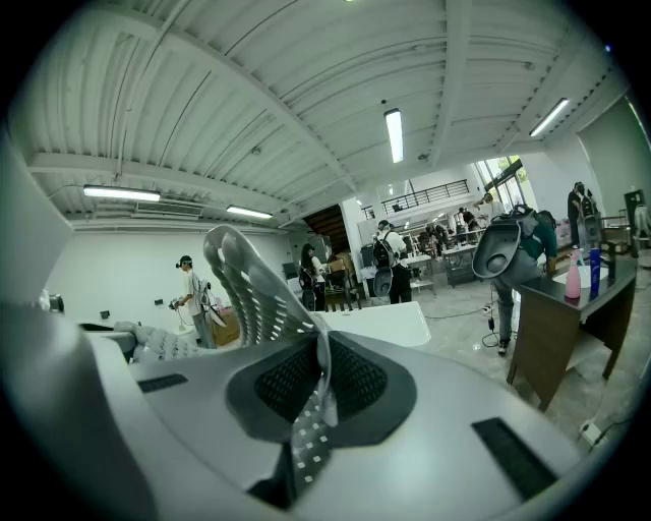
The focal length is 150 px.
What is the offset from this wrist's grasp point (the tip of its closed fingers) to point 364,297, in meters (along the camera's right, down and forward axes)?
(0.999, 0.917, 3.502)

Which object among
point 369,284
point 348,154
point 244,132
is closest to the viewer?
point 244,132

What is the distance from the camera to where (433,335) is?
153.0cm

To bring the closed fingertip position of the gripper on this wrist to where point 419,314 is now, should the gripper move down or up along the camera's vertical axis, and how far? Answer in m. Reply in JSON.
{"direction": "down", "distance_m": 0.402}

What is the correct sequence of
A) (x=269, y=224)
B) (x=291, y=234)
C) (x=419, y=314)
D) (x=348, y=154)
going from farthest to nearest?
(x=291, y=234)
(x=269, y=224)
(x=348, y=154)
(x=419, y=314)

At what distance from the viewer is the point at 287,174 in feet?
8.249

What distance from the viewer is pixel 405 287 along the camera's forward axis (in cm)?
211.6

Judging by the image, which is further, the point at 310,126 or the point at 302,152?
the point at 302,152

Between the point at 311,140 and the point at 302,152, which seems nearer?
the point at 311,140

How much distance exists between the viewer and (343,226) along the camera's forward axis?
476.4 cm

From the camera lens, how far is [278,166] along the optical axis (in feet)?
7.277

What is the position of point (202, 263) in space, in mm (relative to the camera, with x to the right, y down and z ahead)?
(-2776, 111, 2949)

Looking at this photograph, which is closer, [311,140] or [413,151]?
[311,140]

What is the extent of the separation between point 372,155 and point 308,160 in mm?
1165

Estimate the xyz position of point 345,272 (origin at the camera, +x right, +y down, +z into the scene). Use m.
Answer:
(0.516, 0.344, 3.698)

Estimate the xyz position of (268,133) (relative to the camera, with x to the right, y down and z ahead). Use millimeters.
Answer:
(-694, -1537, 1510)

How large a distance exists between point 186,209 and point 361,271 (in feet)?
12.046

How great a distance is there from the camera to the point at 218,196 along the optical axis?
2478 millimetres

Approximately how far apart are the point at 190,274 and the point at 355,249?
3608 millimetres

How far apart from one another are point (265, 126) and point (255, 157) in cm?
56.4

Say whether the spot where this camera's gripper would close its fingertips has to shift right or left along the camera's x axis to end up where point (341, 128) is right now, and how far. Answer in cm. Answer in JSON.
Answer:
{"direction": "right", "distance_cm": 23.5}

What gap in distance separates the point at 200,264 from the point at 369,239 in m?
4.872

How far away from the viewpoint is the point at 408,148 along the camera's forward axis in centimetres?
222.7

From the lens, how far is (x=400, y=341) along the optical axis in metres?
0.837

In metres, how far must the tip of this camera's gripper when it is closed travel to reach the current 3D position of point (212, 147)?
2.372

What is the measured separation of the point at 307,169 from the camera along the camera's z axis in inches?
98.98

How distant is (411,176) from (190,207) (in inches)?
179.87
